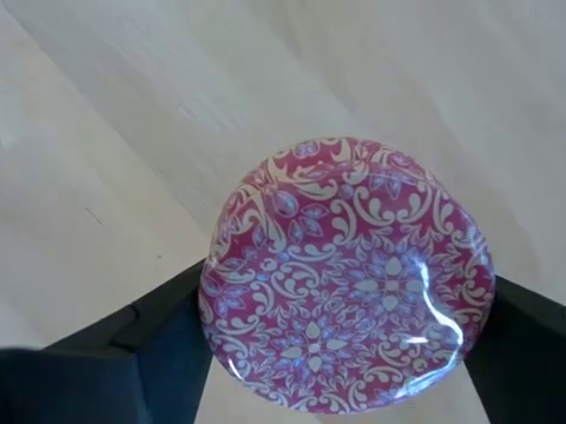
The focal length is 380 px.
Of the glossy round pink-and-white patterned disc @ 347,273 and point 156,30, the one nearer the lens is the glossy round pink-and-white patterned disc @ 347,273.
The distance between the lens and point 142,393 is 6.2 cm.
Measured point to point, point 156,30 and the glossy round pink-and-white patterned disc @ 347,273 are 31.4 cm apart.
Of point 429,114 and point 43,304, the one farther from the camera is point 43,304.
